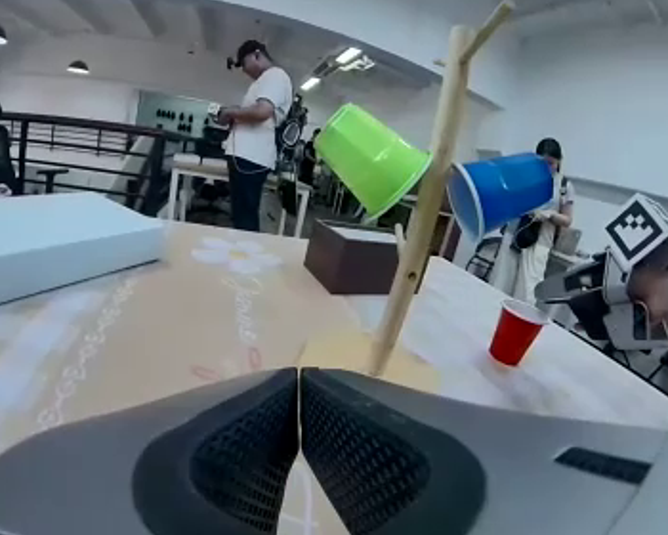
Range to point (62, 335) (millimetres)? 214 millimetres from the camera.
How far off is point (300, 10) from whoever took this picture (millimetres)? I'd say 1979 millimetres.
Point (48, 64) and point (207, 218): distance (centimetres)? That's roughly 370.9 centimetres.
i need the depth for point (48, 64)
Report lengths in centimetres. The camera is 243.8 centimetres from point (48, 64).
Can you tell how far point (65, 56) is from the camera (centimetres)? It's about 251.7 centimetres away.
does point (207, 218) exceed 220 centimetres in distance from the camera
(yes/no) yes
